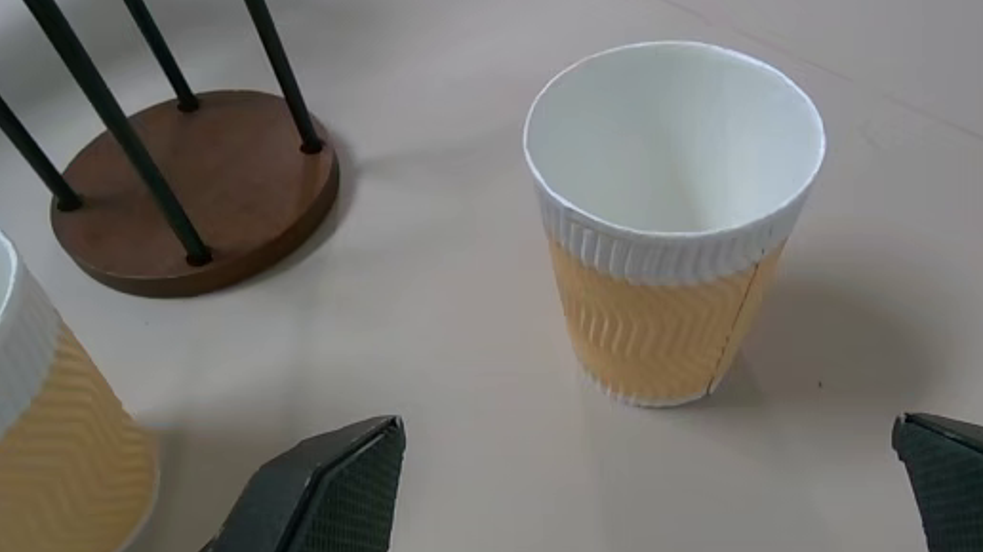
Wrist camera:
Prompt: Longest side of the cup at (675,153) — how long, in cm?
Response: 9.5 centimeters.

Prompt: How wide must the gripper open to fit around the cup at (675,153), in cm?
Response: 6.7 centimeters.

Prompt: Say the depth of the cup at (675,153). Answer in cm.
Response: 21.8 centimeters.

